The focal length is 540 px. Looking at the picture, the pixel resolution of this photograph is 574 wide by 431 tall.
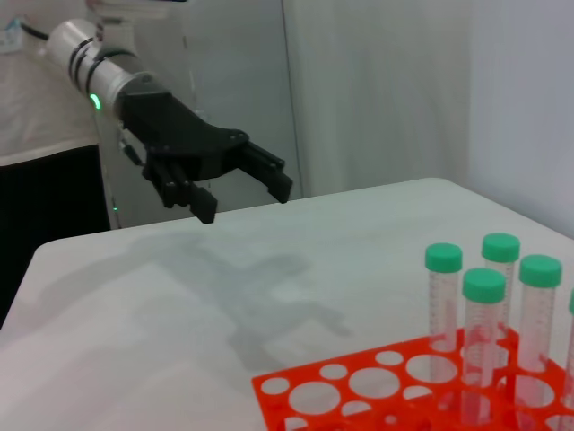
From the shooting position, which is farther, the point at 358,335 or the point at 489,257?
the point at 358,335

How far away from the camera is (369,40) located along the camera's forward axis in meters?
1.054

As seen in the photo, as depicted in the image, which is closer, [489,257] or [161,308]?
[489,257]

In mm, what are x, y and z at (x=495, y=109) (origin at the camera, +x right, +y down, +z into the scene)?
(269, -143, 727)

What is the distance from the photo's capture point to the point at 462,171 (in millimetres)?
829

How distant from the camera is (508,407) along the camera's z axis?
28.0 cm

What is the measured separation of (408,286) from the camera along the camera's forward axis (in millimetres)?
539

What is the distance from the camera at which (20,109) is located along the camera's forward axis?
1.104m

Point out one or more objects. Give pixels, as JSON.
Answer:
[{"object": "green light ring", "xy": [95, 101]}]

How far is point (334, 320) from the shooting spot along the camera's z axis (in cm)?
49.3

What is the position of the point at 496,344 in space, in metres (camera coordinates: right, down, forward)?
(0.115, 0.072, 0.311)

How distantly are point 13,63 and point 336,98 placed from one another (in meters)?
0.678

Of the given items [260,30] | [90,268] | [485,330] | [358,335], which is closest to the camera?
[485,330]

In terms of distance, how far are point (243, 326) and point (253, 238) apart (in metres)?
0.204

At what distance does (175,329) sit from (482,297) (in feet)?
1.007

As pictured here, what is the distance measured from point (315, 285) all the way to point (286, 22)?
1171 millimetres

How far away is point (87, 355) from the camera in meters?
0.467

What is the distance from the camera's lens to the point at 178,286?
1.883ft
